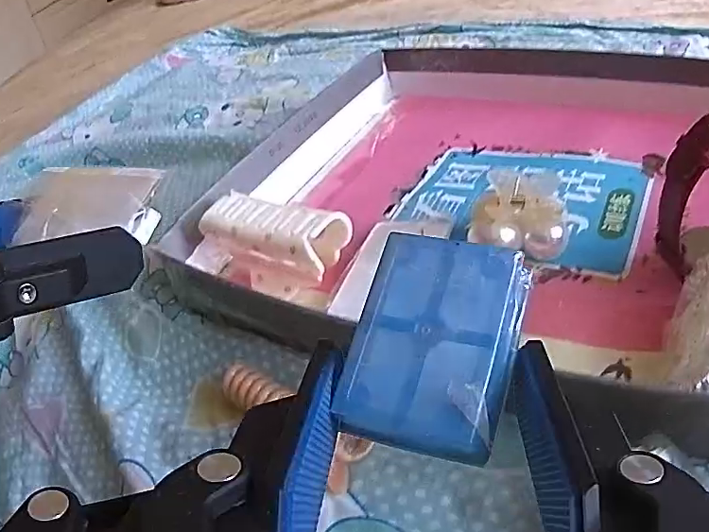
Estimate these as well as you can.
(1) Let's figure out how wide the blue box is. Round it.
Solution: Maybe 3 centimetres.
(2) Along the viewing direction, how far away is the blue box? Round it.
Solution: Its depth is about 11 centimetres.
